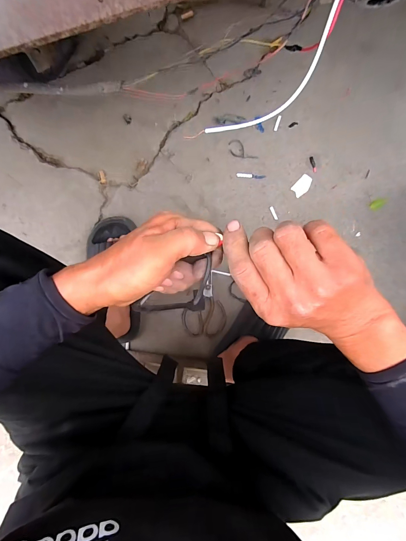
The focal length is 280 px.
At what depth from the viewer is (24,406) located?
344 mm

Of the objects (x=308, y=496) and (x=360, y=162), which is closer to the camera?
(x=308, y=496)

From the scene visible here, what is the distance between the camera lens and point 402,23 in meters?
0.71

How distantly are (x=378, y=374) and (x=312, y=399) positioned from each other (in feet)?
0.62

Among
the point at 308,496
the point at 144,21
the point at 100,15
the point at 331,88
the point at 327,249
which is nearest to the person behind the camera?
the point at 327,249

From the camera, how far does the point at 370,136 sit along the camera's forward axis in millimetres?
743

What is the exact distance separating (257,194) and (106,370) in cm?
54.1

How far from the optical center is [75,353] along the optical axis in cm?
33.9

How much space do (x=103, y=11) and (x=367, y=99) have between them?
2.512ft

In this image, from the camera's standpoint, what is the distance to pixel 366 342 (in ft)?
0.80

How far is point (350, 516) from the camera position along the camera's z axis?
77.9cm

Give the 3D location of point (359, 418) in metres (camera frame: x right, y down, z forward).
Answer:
(0.193, 0.184, 0.353)

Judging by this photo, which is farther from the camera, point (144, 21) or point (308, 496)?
point (144, 21)

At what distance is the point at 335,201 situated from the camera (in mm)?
726

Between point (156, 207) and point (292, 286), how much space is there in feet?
1.78

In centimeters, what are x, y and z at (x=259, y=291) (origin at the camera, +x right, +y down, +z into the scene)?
(4.3, 1.6, 21.7)

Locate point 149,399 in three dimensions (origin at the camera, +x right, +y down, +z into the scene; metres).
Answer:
(-0.077, 0.186, 0.406)

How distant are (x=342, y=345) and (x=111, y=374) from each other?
281 mm

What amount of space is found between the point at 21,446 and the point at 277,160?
0.75m

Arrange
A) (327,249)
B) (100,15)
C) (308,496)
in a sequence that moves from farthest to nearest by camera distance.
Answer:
(308,496), (100,15), (327,249)

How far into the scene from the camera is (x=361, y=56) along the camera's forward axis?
72.0 centimetres

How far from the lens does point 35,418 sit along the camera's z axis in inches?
14.06

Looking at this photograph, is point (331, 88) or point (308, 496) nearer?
point (308, 496)
